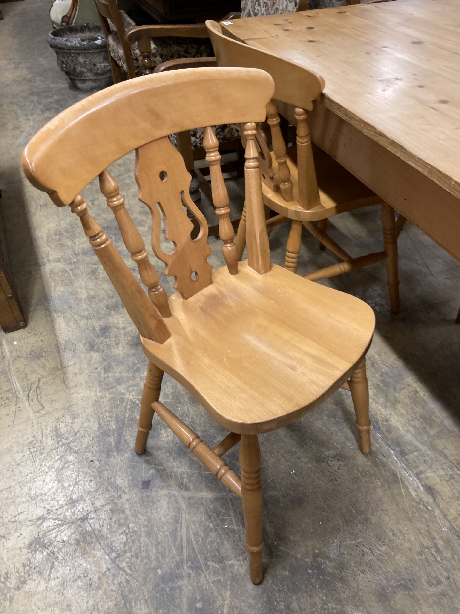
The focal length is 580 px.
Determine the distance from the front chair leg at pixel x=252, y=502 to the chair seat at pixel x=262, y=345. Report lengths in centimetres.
30 centimeters
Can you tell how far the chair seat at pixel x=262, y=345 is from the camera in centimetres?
110 centimeters
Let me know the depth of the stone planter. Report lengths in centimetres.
345 centimeters
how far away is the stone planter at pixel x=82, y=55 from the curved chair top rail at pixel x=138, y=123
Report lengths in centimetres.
279 centimeters
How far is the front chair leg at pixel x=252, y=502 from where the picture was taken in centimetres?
111 centimeters
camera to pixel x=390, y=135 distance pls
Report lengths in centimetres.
104 centimeters
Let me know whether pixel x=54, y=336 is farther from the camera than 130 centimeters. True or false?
True
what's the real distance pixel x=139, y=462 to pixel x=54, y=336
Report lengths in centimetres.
57 centimeters
